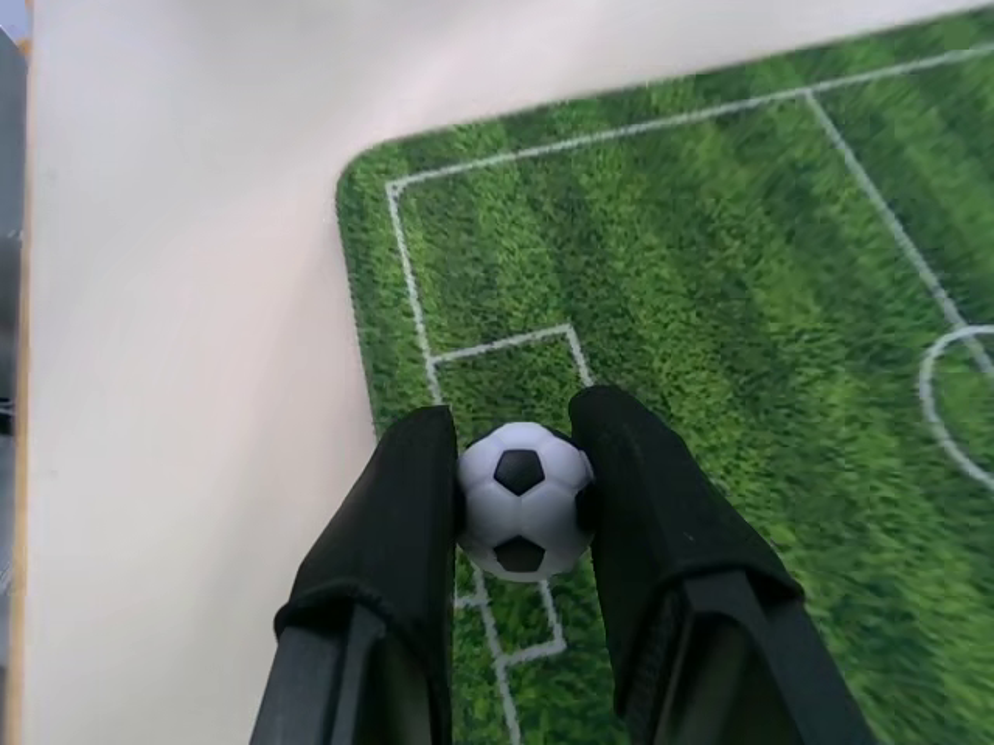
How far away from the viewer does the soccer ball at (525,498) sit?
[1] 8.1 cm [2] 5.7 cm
[1] 8.1 cm
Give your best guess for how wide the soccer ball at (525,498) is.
1.5 cm.
